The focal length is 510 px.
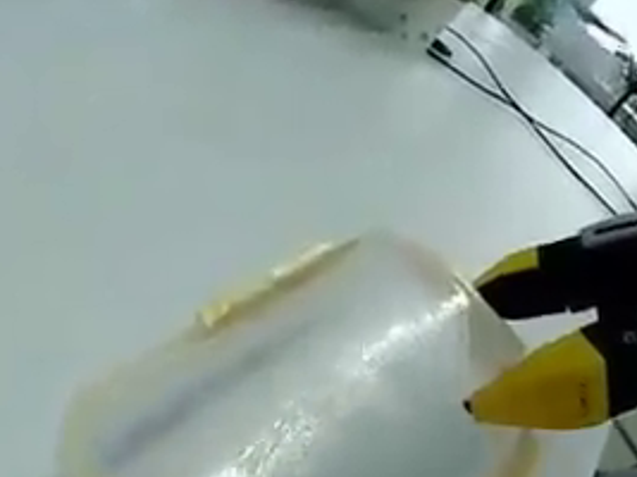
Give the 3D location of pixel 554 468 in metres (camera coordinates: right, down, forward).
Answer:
(0.156, 0.137, 0.275)

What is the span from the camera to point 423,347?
0.617 ft

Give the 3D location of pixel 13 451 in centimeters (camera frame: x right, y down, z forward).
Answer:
(-11.2, 7.3, 14.7)

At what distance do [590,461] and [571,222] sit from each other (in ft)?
1.119

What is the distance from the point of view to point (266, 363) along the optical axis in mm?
162

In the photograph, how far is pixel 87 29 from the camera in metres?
0.379

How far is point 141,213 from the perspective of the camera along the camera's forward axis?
0.847ft

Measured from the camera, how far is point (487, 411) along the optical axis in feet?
0.489

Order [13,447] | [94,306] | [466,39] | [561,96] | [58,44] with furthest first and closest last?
[561,96] → [466,39] → [58,44] → [94,306] → [13,447]

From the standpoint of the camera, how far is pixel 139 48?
384mm

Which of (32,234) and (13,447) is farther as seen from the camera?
(32,234)

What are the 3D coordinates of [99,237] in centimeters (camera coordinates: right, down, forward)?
(-10.8, -0.4, 23.4)

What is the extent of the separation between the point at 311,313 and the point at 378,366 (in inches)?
1.20

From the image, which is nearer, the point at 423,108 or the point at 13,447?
the point at 13,447

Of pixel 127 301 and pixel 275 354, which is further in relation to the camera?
pixel 127 301

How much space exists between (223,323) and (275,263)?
110 mm

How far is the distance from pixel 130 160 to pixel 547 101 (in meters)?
0.992

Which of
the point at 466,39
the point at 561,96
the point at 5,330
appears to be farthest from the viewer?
the point at 561,96

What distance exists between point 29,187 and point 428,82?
534mm

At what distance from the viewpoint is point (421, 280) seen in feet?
0.683

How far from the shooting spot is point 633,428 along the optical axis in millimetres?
1821

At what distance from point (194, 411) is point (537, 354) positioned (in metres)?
0.110

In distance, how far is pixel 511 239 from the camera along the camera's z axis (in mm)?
443
